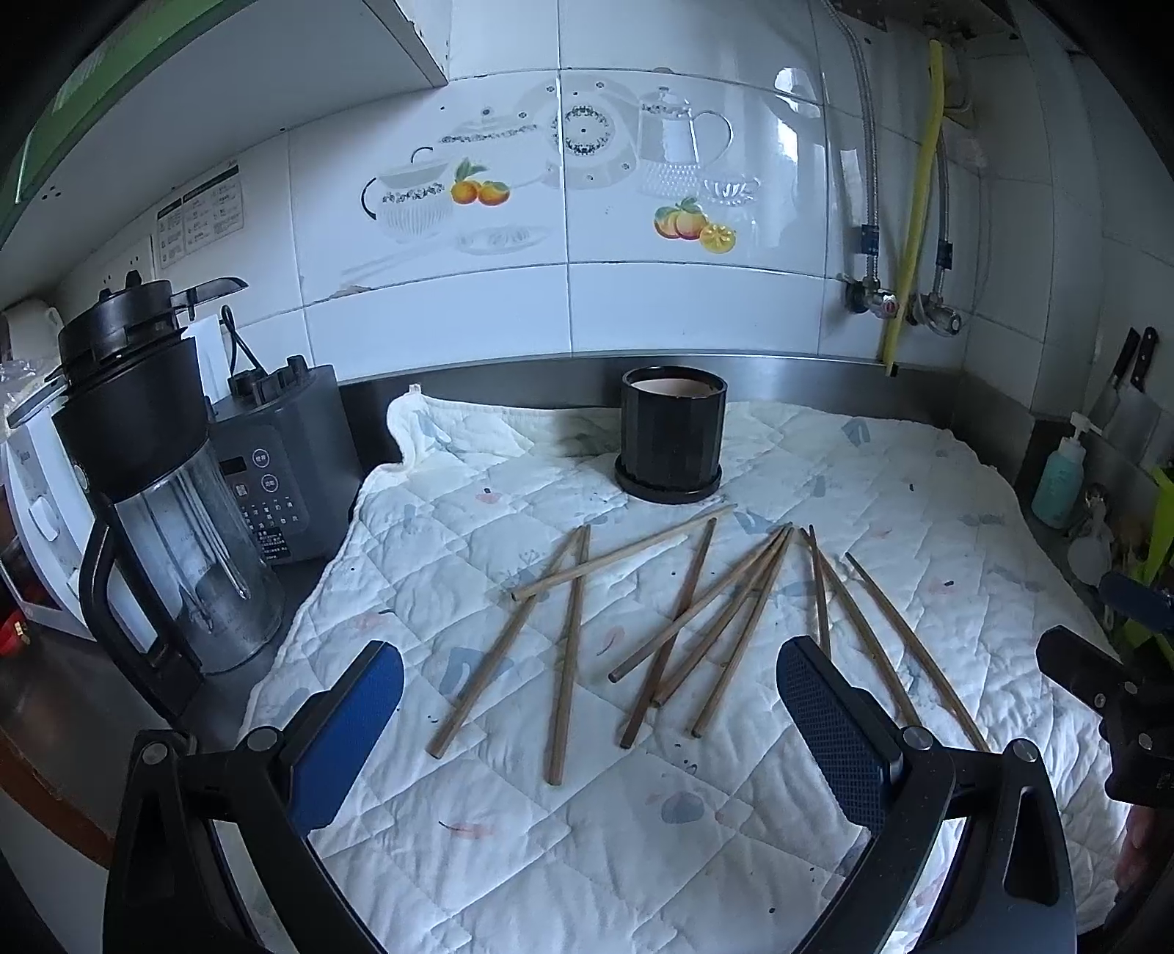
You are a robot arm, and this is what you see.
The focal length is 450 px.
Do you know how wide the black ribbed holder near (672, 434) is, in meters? Maybe 0.100 m.
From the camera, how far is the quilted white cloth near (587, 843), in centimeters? Looks like 18.2 cm.
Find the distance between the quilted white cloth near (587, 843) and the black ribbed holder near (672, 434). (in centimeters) That's roughly 33.6 cm.
